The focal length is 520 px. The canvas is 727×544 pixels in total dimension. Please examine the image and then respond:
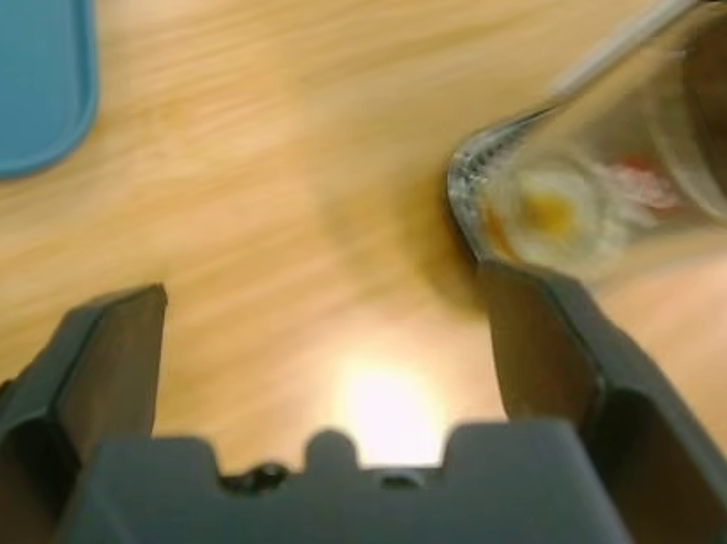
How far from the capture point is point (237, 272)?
20.1 centimetres

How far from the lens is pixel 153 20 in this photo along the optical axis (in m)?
0.211

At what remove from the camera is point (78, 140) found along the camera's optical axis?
0.180 m

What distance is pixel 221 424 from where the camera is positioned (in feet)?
0.607

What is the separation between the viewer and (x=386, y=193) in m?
0.237

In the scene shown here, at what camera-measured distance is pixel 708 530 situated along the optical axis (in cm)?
6.6

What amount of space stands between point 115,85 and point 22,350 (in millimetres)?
104

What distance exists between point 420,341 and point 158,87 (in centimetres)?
14.7

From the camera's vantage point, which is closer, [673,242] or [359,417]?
[673,242]

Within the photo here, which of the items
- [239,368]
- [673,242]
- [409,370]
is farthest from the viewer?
[409,370]

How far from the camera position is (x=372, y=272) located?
0.737 ft

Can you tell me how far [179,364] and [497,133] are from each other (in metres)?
0.164

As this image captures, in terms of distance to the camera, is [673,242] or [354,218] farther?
[354,218]

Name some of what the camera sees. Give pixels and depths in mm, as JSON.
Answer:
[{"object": "tumbler", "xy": [673, 133], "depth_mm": 152}, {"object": "coffee", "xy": [554, 212], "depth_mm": 187}]

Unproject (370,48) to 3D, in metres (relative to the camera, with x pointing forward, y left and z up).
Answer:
(0.252, -0.003, 0.101)

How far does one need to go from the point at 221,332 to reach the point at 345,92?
12.1 cm

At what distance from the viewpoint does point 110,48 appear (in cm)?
20.1

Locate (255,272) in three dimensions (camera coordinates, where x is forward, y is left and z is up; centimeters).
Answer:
(20.4, 4.2, 0.0)
